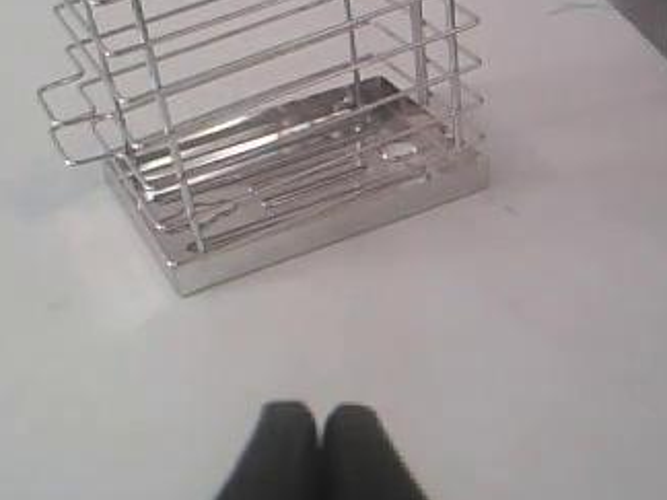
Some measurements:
Let me know the depth of point (64, 439). Measure in mm. A rough figure will do.
=> 349 mm
Could you check which is nearer to the camera, point (106, 138) or point (517, 307)?
=> point (517, 307)
From this vantage point, how far off is point (470, 461), in mm? A rough figure will do.
=> 322 mm
How far away from the viewer does point (511, 13) sit, in mm? A rough figure will do.
=> 585 mm
